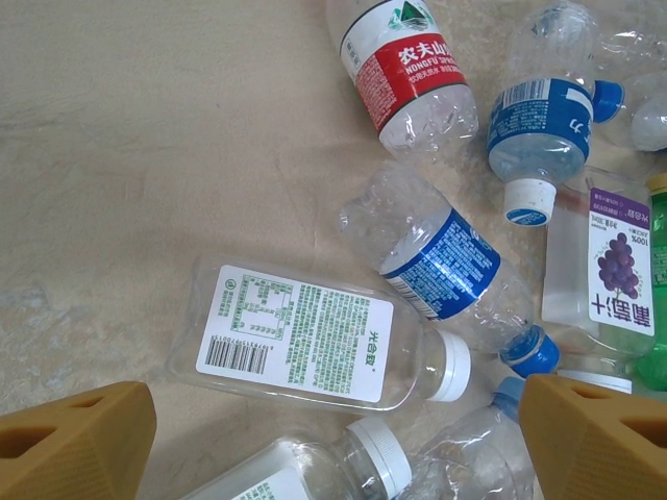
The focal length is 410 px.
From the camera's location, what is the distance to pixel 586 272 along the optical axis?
261 millimetres

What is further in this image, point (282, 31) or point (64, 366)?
point (282, 31)

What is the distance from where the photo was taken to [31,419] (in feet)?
0.240

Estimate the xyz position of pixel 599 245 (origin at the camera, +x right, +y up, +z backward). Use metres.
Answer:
(0.180, 0.001, -0.268)

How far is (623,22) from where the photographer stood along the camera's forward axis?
31.8cm

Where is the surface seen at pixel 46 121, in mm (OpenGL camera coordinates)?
(-164, 73, -233)

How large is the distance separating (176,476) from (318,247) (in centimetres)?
14.9

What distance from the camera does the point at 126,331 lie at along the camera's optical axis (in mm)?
220

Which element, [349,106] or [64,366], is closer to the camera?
[64,366]

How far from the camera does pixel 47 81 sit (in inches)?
9.38

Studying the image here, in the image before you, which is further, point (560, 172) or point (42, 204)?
point (560, 172)

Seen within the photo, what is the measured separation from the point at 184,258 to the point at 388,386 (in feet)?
0.441

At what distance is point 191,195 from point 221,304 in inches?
3.31

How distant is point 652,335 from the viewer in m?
0.259

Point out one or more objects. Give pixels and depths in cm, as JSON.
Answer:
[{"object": "white-label bottle", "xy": [314, 334], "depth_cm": 20.5}, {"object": "tabletop", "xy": [115, 147], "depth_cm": 24.0}]

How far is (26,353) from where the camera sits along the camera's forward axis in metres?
0.206

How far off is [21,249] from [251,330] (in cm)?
13.5

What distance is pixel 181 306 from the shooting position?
0.230 meters
